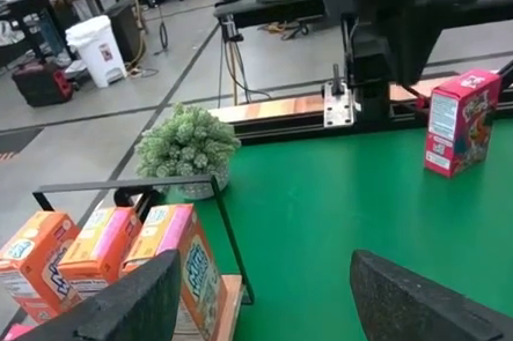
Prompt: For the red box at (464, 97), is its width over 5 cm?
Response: Yes

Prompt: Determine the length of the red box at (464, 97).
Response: 13.3 cm

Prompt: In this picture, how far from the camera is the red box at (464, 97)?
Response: 43.4 cm

